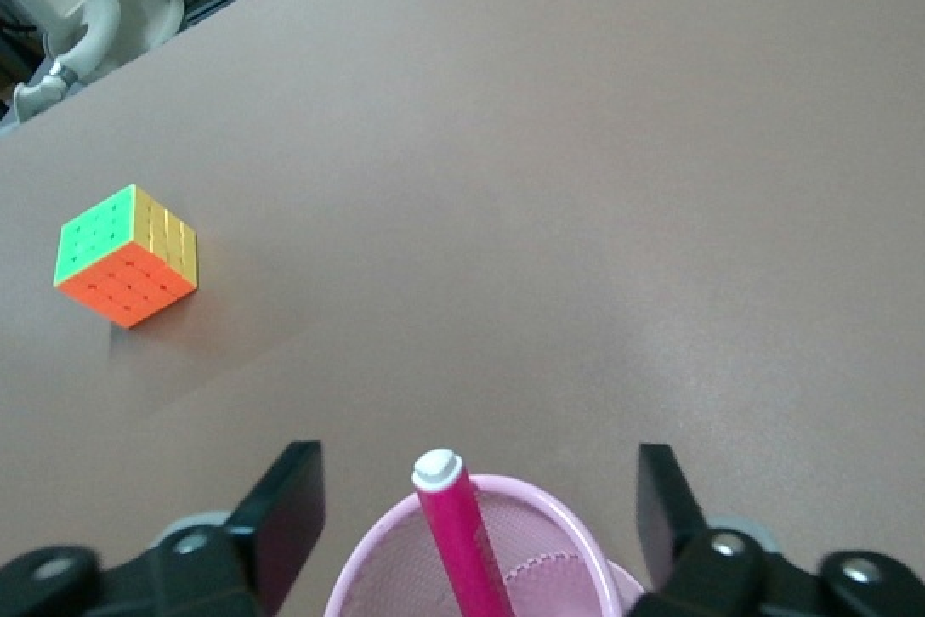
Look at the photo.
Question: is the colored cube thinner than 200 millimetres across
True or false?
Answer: True.

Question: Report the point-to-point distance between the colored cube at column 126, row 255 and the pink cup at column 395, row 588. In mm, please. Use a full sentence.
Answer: distance from the colored cube to the pink cup is roughly 307 millimetres

